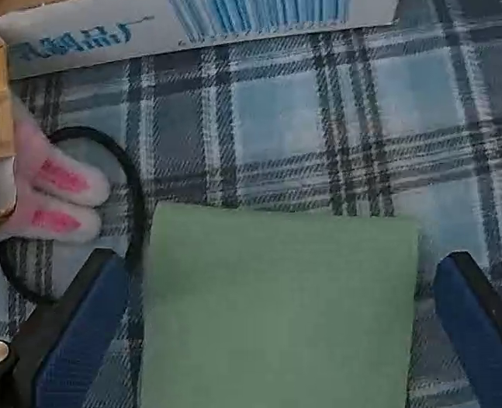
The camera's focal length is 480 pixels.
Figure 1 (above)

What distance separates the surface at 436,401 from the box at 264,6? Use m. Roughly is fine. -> 0.12 m
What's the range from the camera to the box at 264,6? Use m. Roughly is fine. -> 0.12 m
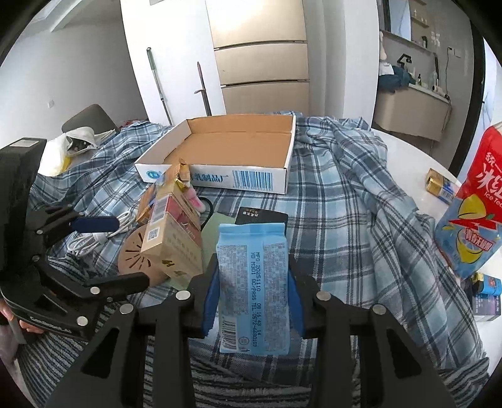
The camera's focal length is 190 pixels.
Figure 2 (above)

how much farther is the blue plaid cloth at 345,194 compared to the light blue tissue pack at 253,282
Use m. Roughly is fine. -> 0.13 m
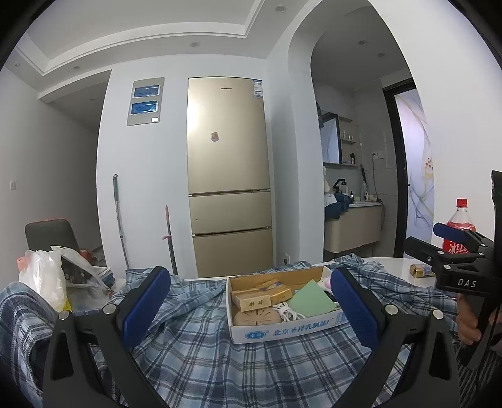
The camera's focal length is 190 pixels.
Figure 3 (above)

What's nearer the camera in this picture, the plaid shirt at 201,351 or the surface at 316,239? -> the plaid shirt at 201,351
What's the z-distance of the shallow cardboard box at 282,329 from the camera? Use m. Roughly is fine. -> 0.25 m
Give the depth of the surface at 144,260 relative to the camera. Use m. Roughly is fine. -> 1.53 m
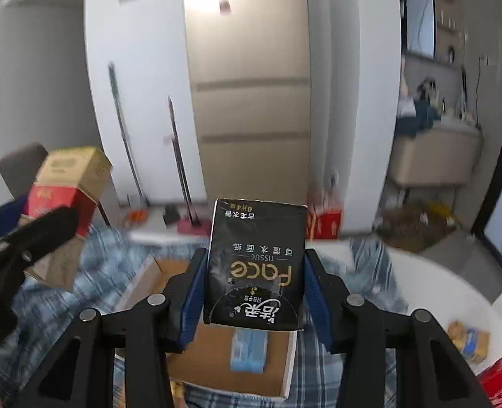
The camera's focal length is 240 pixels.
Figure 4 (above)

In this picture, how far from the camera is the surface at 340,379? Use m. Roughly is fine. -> 0.23 m
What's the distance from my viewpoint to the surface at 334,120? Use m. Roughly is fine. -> 1.39 m
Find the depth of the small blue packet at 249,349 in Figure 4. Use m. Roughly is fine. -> 0.26 m
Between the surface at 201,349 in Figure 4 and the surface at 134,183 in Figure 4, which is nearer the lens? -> the surface at 201,349 in Figure 4
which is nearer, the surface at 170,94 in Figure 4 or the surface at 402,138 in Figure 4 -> the surface at 402,138 in Figure 4
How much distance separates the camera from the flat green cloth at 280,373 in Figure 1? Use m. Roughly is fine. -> 0.12 m
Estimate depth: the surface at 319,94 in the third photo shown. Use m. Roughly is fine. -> 1.87 m
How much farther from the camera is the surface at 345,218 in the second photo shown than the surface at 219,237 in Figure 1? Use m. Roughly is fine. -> 0.08 m
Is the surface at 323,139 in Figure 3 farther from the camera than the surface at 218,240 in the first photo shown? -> yes
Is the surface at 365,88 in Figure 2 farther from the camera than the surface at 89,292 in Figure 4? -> yes
